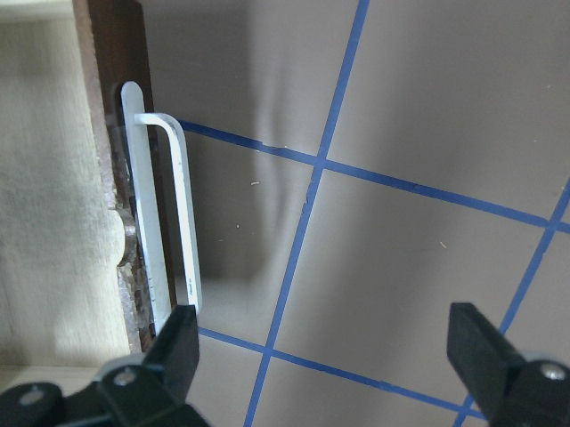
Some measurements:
Which one is closer up, the spot at 68,157 or the spot at 550,313?
Answer: spot at 68,157
What's the z-distance of the spot at 430,329 from the camera? [centimetres]
Answer: 45.7
What's farther from the viewpoint: the spot at 102,60 or the spot at 366,319?
Answer: spot at 366,319
How far away does the spot at 507,214 sit from the point where this was shot? [centimetres]
Answer: 41.1
Depth estimate for the spot at 438,338, please. [centimetres]
Answer: 45.8
